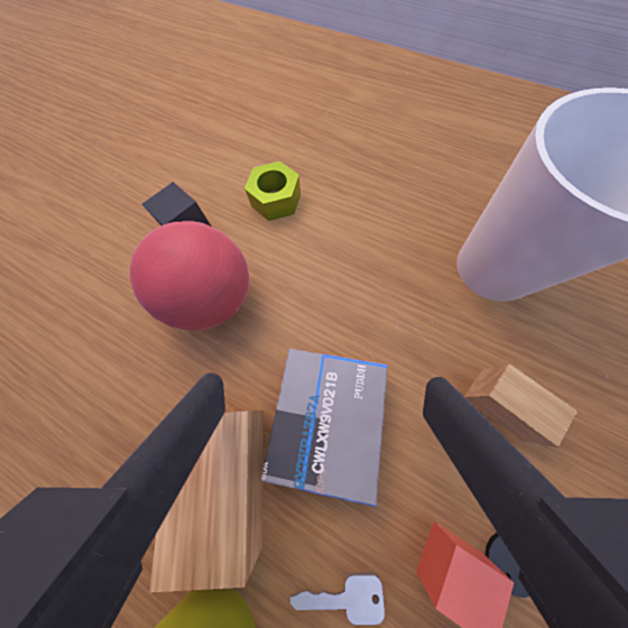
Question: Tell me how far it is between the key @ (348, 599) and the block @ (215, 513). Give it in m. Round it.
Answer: 0.08 m.

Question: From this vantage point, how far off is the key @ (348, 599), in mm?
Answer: 129 mm.

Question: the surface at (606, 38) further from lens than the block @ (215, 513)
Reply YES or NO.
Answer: YES.

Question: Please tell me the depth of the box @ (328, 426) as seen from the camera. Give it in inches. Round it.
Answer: 5 in.

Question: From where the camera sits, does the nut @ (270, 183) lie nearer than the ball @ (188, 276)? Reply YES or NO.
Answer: NO.

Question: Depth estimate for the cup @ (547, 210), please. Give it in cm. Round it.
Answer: 11 cm.

